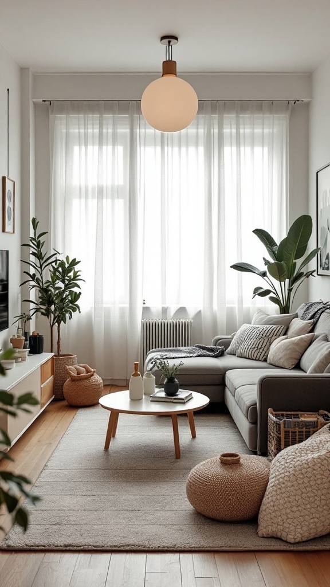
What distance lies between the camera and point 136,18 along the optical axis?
170 inches

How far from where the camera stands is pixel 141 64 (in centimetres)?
534

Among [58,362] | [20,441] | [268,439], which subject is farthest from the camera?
[58,362]

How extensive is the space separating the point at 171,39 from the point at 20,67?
1652 mm

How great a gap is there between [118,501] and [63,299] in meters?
2.70

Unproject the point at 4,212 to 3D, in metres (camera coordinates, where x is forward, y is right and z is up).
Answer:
(4.82, -1.42, 0.71)

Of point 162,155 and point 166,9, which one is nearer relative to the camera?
point 166,9

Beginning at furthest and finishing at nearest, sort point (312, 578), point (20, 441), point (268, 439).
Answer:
point (20, 441) → point (268, 439) → point (312, 578)

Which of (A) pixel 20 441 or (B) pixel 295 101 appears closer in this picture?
(A) pixel 20 441

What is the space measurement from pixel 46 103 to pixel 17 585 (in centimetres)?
480

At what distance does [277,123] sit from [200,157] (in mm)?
875

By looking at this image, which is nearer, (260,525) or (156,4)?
(260,525)

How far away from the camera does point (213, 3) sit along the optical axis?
4070mm

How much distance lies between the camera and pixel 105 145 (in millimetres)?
5688

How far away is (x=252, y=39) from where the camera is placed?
4742mm

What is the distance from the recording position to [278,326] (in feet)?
15.7

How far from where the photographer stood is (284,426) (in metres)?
2.98

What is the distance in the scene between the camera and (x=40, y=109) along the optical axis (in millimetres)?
5715

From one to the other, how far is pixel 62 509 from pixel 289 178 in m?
4.15

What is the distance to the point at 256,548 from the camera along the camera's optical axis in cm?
238

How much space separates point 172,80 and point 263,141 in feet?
6.25

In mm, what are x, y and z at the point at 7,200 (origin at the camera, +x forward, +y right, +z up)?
(4910, -1425, 841)

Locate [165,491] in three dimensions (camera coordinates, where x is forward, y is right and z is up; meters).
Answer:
(2.97, 0.00, -1.08)
